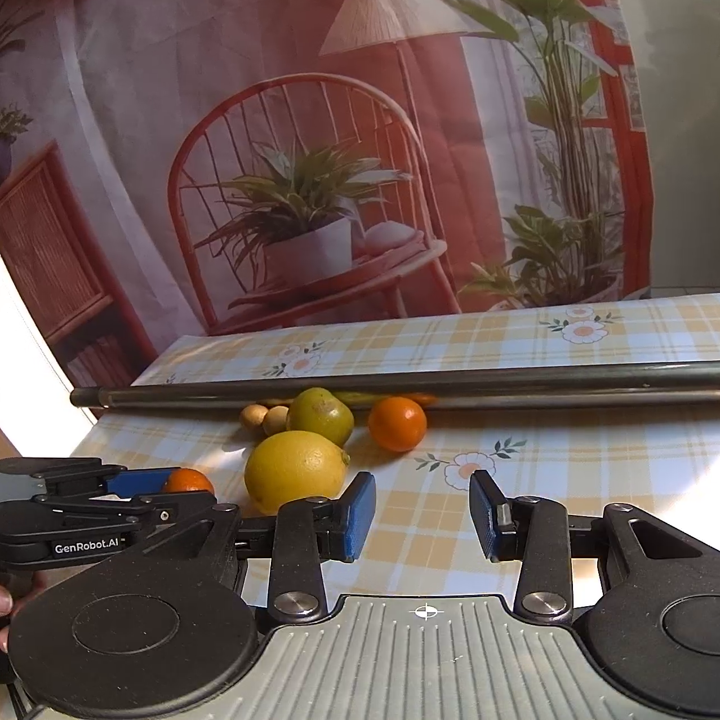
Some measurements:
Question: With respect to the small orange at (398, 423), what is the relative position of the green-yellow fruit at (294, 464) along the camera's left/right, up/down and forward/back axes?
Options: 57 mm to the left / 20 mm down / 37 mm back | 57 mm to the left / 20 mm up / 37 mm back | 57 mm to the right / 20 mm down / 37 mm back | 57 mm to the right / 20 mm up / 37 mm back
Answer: 57 mm to the left / 20 mm down / 37 mm back

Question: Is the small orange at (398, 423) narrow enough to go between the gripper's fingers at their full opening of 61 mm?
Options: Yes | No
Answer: Yes

